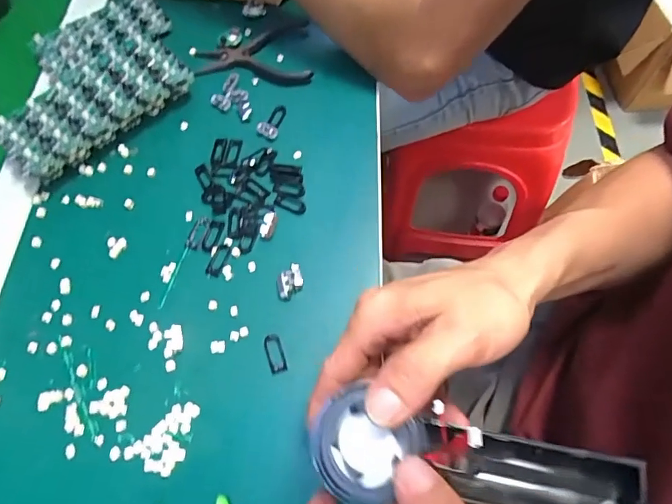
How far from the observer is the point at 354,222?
0.367 m

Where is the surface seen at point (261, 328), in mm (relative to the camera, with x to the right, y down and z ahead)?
(-55, 56, 333)

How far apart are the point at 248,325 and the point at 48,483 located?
0.529ft

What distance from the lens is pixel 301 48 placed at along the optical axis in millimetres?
453

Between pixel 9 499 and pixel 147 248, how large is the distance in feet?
0.620

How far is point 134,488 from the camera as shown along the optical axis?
0.958 ft

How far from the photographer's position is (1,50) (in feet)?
2.240

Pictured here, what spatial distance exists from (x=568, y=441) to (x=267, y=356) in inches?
9.52

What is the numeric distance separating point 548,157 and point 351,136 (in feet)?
1.675

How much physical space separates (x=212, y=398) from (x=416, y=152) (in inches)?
21.92

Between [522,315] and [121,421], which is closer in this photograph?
[522,315]

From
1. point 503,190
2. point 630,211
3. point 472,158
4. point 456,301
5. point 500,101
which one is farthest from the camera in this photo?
point 503,190

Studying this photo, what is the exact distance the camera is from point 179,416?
0.311m

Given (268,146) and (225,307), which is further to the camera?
(268,146)

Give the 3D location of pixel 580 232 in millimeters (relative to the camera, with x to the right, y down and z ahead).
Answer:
(145, -11, 269)

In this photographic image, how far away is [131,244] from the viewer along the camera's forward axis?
14.59 inches

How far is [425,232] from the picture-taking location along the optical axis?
0.977 m

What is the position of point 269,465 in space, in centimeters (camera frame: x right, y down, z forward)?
(-4.3, 13.8, 29.3)

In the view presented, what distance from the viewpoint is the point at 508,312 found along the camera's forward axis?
0.750 ft

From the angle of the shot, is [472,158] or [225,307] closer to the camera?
[225,307]

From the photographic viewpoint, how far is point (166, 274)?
358mm

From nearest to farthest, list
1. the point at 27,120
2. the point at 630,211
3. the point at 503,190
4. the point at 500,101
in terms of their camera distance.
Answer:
1. the point at 630,211
2. the point at 27,120
3. the point at 500,101
4. the point at 503,190

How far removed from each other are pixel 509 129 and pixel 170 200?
1.840 ft
